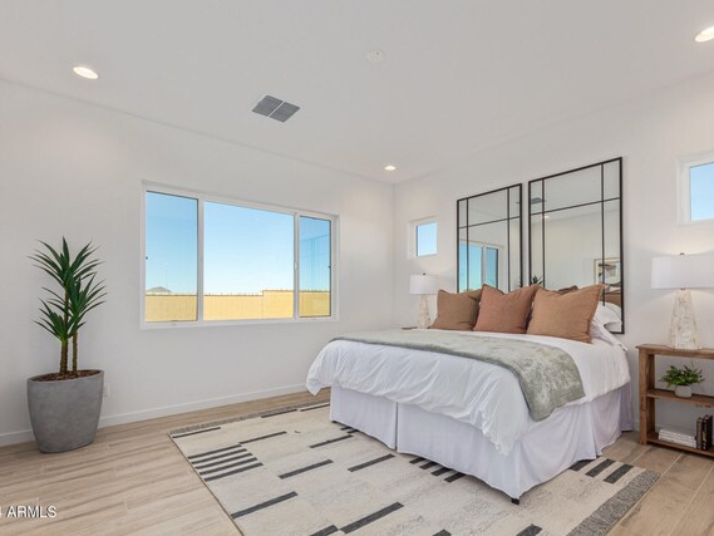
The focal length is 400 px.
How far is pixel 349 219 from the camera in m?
5.21

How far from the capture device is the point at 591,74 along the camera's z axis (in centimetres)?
287

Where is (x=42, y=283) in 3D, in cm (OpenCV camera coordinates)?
(-246, 12, 320)

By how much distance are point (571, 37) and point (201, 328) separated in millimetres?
3849

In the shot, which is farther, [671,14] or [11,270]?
[11,270]

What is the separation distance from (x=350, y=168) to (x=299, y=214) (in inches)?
34.7

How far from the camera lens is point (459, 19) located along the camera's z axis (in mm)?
2330

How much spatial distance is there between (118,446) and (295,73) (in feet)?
9.92

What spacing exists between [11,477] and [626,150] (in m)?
4.95

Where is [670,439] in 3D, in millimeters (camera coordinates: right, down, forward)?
(2192, 1200, 2723)

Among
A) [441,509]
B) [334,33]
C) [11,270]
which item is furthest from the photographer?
[11,270]

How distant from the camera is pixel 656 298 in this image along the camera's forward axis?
302 cm

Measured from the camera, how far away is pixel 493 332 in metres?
3.46

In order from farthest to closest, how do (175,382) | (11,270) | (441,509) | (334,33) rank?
(175,382) > (11,270) > (334,33) > (441,509)

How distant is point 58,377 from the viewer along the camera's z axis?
3.01 m

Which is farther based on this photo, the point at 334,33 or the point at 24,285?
the point at 24,285

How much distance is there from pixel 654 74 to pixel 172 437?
4.54 m

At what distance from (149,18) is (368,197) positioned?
338cm

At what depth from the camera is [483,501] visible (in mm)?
2084

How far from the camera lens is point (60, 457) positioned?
279cm

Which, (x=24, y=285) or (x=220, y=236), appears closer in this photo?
(x=24, y=285)

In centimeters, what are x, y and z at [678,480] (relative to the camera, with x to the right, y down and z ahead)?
(187, 124, 227)

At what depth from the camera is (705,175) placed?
2.89 meters
